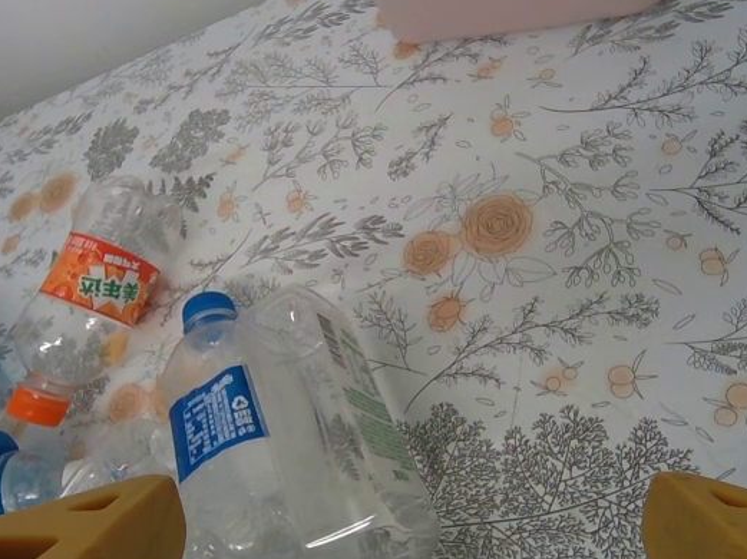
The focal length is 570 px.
Q1. If I crop a thin strip at a time from the right side, which of the orange-label bottle seen at [93, 277] or the blue-label bottle seen at [220, 424] stays in the picture longer?
A1. The orange-label bottle

Q2. Placing cropped thumbnails of the blue-label bottle seen at [220, 424] and the orange-label bottle seen at [93, 277] side by side in their original left-to-right order, which would be at the left end, the blue-label bottle seen at [220, 424] or the orange-label bottle seen at [93, 277]?
A2. The orange-label bottle

